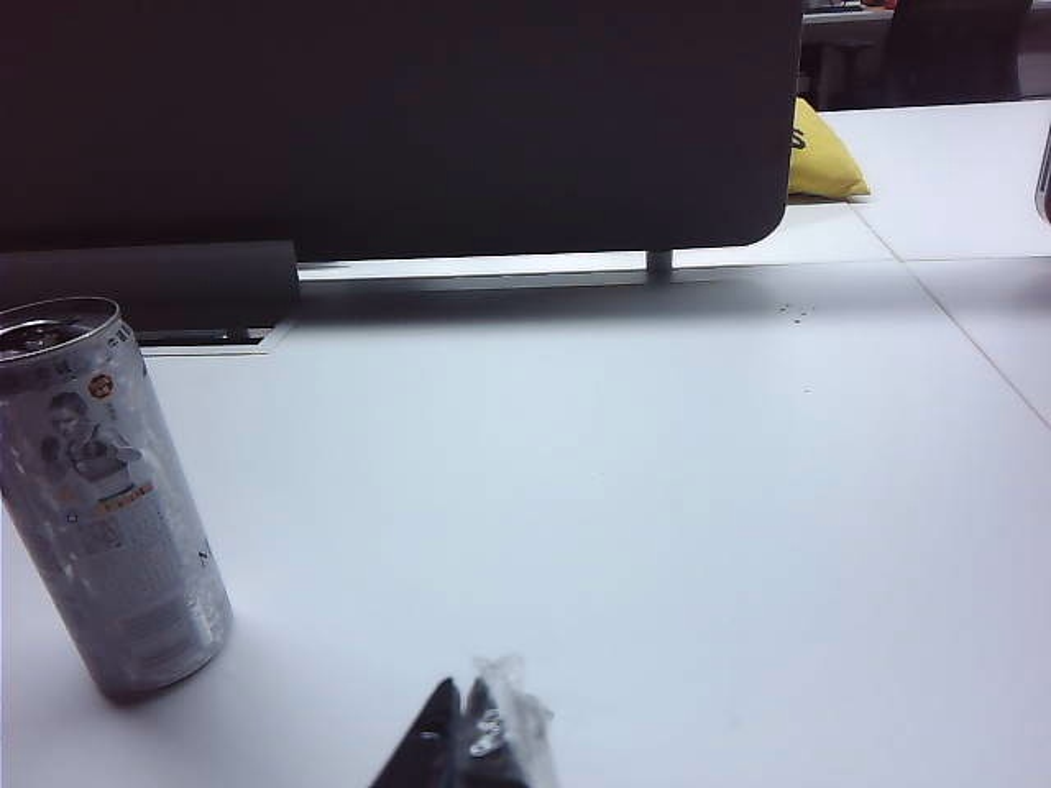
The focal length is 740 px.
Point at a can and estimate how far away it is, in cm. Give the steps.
Pixel: (109, 494)
Opposite edges: (28, 305), (166, 689)
Apparent span = sqrt((166 - 28)**2 + (689 - 305)**2) = 408 px
True span ~ 15.2 cm
Depth = focal length * true span / apparent span = 740 * 15.2 / 408 = 27.6 cm
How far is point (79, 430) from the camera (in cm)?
24.0
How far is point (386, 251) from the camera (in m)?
0.644
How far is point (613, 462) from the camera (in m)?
0.407
